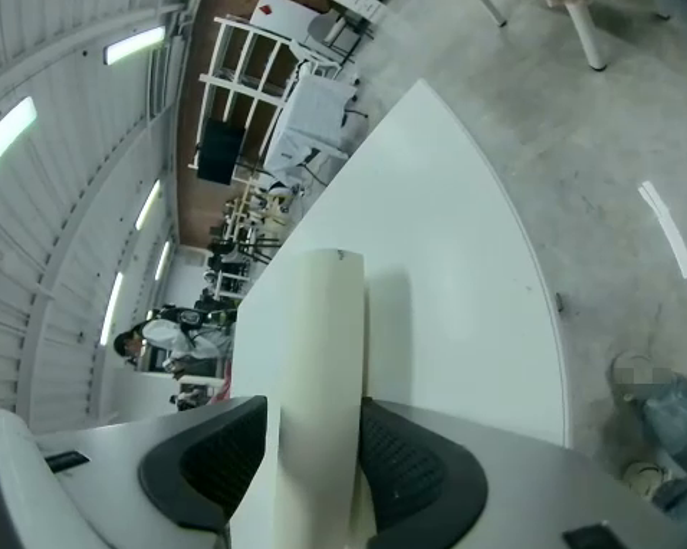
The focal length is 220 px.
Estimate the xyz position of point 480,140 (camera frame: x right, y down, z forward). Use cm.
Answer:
(6.0, -5.8, 8.0)

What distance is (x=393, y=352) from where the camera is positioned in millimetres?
93

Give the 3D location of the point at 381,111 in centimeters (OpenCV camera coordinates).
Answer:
(33.4, -131.2, 154.8)

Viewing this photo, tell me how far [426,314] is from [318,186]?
2443 millimetres

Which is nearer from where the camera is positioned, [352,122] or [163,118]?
[352,122]

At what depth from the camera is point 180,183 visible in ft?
13.50

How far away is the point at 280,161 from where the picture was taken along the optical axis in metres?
1.61

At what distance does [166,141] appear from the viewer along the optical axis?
337.1cm

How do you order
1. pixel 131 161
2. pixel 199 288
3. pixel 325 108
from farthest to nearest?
pixel 199 288, pixel 131 161, pixel 325 108

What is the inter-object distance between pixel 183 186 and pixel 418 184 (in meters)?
5.97

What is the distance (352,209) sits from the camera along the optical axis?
15.4cm

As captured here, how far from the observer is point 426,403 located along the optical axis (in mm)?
66

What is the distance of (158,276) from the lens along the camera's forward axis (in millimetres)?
4075

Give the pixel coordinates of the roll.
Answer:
(322, 381)

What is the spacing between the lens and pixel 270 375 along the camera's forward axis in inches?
9.40

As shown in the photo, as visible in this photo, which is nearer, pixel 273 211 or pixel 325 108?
pixel 325 108

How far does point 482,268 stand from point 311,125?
1640 mm

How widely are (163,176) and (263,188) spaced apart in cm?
246.0
